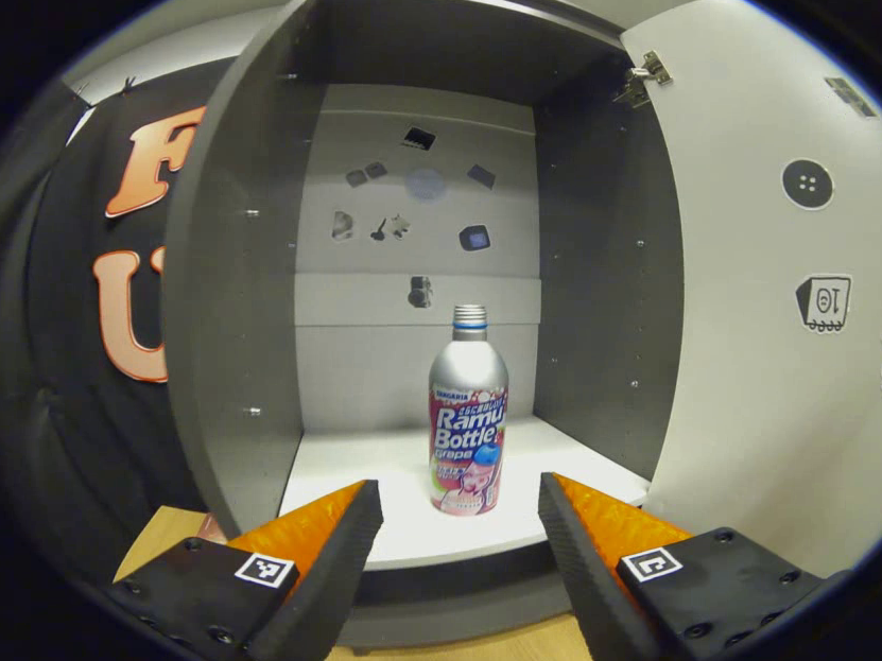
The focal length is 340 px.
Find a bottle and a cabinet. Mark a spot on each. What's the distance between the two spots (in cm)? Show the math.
Bottle: at (468, 421), depth ≈ 23.4 cm
Cabinet: at (243, 294), depth ≈ 21.2 cm
Offset across the image ≈ 19.3 cm
Depth offset = 23.4 − 21.2 = 2.2 cm
Distance = √(offset across the image² + depth offset²) = √(19.3² + 2.2²) = 19.4 cm
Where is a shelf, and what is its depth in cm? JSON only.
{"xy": [349, 474], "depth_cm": 32.0}
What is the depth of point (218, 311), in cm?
16.4
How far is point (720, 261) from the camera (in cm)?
20.3
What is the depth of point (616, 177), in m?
0.32
